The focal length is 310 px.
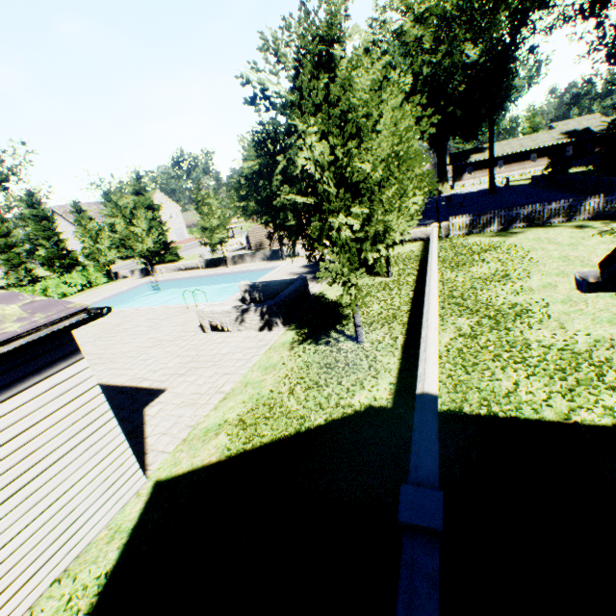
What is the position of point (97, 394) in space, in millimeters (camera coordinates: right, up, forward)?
(-3443, -1410, 5043)

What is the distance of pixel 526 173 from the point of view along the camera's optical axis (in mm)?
61250

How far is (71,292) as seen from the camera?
1140 inches

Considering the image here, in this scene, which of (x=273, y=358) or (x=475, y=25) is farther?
(x=475, y=25)

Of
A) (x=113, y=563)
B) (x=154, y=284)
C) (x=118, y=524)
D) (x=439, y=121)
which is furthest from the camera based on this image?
(x=439, y=121)

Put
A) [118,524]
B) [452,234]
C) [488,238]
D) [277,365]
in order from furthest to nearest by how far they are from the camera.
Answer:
[452,234] → [488,238] → [277,365] → [118,524]

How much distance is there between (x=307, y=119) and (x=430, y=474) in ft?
22.3

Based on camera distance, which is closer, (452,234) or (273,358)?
(273,358)

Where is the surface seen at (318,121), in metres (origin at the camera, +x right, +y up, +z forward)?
(0.21, 3.93, 6.50)

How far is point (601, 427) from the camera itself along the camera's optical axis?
488cm

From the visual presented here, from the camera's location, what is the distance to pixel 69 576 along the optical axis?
4.42m

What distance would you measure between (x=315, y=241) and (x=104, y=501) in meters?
6.75

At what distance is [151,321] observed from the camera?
1568 centimetres

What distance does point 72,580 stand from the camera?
14.3 feet

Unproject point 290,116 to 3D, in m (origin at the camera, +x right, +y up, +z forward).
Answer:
(-0.36, 3.91, 6.30)

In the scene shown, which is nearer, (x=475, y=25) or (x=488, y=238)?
(x=488, y=238)

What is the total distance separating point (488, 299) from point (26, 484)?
468 inches

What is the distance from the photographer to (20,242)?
7181 cm

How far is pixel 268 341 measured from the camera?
35.0 feet

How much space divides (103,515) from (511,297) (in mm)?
11806

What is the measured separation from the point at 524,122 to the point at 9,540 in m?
94.6

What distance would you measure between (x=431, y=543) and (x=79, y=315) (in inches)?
217

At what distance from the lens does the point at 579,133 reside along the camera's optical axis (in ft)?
169
